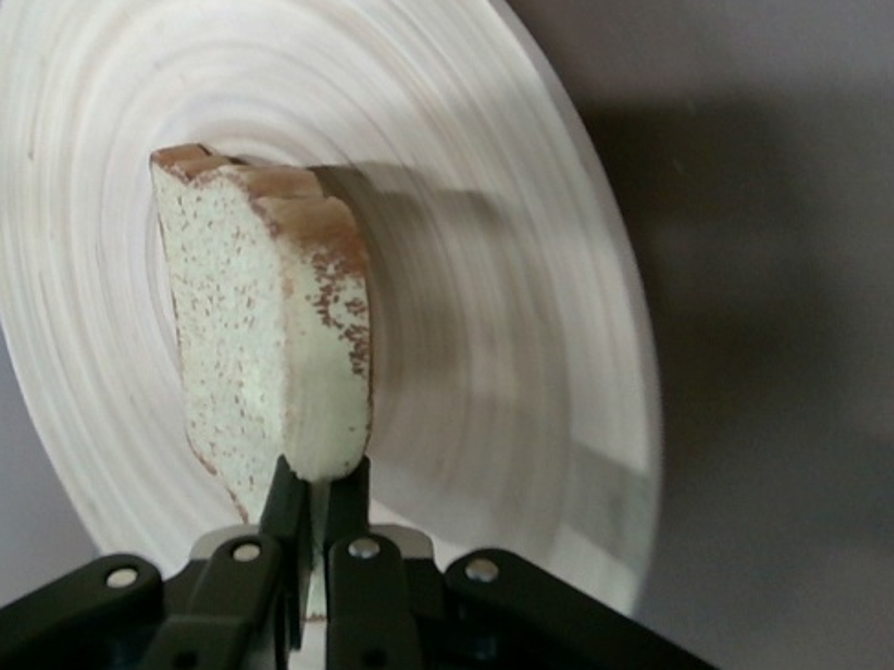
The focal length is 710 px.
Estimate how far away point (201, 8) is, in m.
0.225
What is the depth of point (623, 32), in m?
0.171
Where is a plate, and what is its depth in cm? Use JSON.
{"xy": [476, 160], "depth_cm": 16.6}
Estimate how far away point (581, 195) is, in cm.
14.2
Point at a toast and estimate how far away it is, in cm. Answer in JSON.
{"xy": [265, 325], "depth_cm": 15.3}
